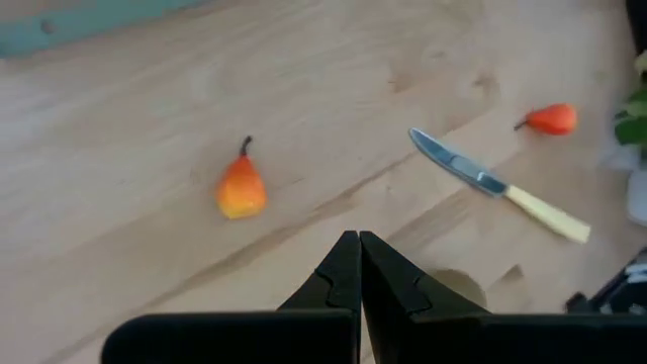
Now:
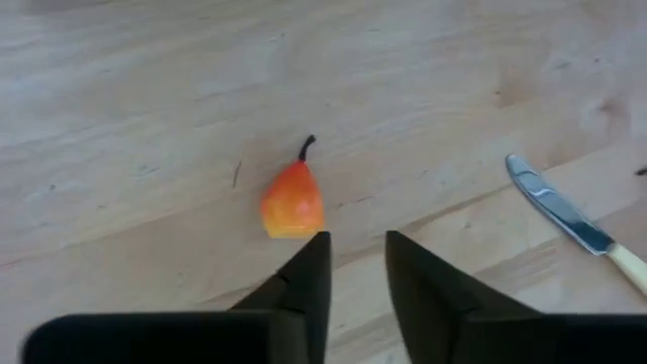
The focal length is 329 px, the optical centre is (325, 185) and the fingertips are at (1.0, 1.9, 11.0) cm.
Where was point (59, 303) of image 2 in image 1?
[64, 299]
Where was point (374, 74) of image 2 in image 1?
[290, 82]
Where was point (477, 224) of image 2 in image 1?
[396, 186]
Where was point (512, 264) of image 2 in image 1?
[432, 213]
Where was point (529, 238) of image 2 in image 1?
[440, 191]
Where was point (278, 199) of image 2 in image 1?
[230, 190]
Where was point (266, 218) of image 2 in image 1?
[222, 206]
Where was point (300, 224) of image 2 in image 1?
[250, 207]
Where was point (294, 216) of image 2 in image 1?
[245, 201]
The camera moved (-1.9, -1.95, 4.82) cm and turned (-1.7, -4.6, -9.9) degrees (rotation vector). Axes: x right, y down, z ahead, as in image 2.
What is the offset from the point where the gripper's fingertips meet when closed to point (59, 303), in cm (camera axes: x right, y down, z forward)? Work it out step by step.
Match in image 1: (64, 299)
Lens distortion: small
With the camera's turn undone = (64, 299) rotated by (1.7, 4.6, 9.9) degrees = (93, 241)
Shift in y = 241 - 303 = -62 px
Pixels from centre = 241 - 185 = 56 px
Depth = (focal length * move down - pixels from centre * move ahead) / shift = (329 * (-1.95) - 56 * 4.82) / (-62) = (-641.55 - 269.92) / (-62) = -911.47 / (-62) = 14.7 cm
Right of the camera ≈ -12.1 cm
Down from the camera ≈ 5.4 cm
From the fingertips = (right, down, depth) - fingertips = (-12.1, 5.4, 14.7) - (1.0, 1.9, 11.0) = (-13.1, 3.5, 3.7) cm
Between the fingers? no
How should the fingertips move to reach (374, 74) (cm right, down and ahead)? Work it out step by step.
Match in image 1: (290, 82)
Lens distortion: small
With the camera's turn undone = (290, 82) rotated by (1.7, 4.6, 9.9) degrees = (335, 69)
Shift in x = 335 - 374 = -39 px
Pixels from centre = 335 - 325 = 10 px
Depth = (focal length * move right - pixels from centre * move ahead) / shift = (329 * (-1.9) - 10 * 4.82) / (-39) = (-625.1 - 48.2) / (-39) = -673.3 / (-39) = 17.3 cm
Right of the camera = (x - centre x) * depth / focal length = (374 - 325) * 17.3 / 329 = 2.6 cm
Down from the camera = (y - centre y) * depth / focal length = (74 - 185) * 17.3 / 329 = -5.8 cm
From the fingertips = (right, down, depth) - fingertips = (2.6, -5.8, 17.3) - (1.0, 1.9, 11.0) = (1.6, -7.7, 6.3) cm
Between the fingers? no
